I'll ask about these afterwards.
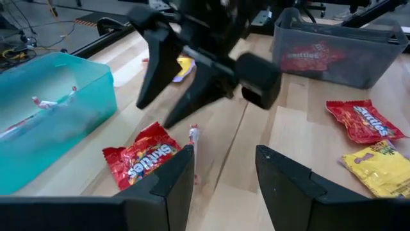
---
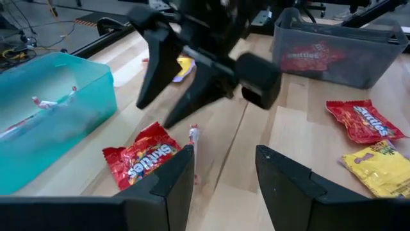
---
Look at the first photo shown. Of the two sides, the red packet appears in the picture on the left.
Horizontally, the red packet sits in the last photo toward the left.
